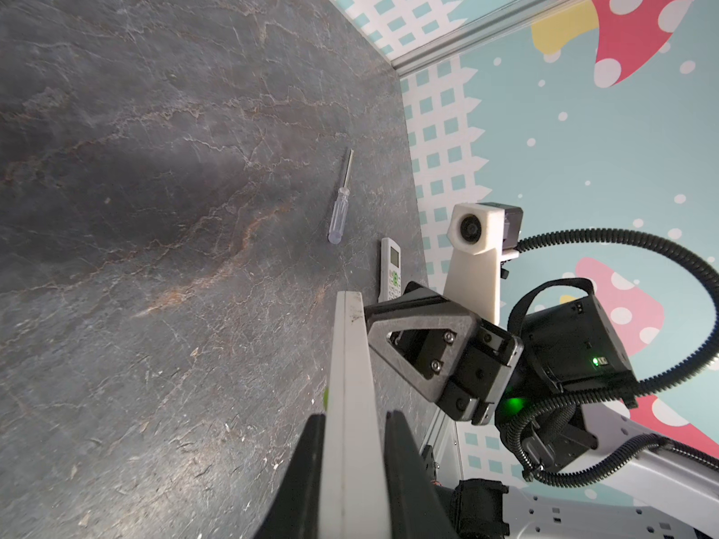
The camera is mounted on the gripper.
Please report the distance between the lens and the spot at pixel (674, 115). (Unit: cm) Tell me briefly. Roughly 51.8 centimetres from the viewpoint.
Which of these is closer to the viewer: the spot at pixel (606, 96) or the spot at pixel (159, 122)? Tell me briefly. The spot at pixel (159, 122), I think.
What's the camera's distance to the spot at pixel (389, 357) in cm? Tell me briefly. Approximately 19.5 centimetres.
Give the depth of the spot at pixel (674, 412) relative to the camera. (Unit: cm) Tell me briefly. Around 58.5 centimetres.
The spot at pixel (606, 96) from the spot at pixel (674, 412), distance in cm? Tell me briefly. The distance is about 56.6 centimetres.
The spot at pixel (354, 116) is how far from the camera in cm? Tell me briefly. I'd estimate 45.6 centimetres.
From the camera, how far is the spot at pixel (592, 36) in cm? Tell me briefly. Its depth is about 55.1 centimetres.
